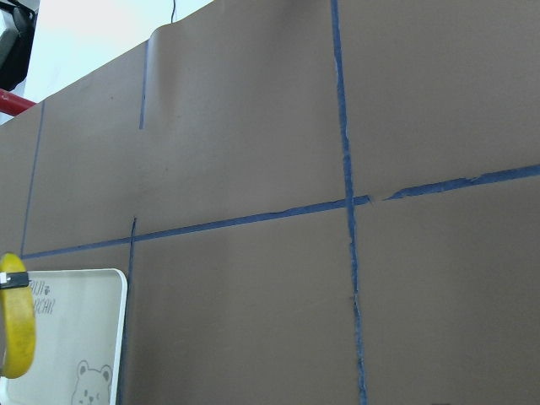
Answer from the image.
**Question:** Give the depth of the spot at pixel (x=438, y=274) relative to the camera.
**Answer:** 15.3 inches

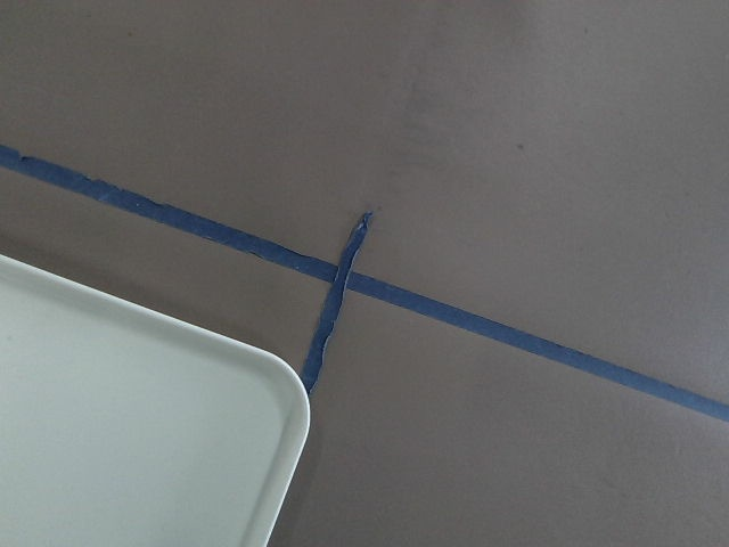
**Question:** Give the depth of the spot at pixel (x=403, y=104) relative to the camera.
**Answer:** 11.9 inches

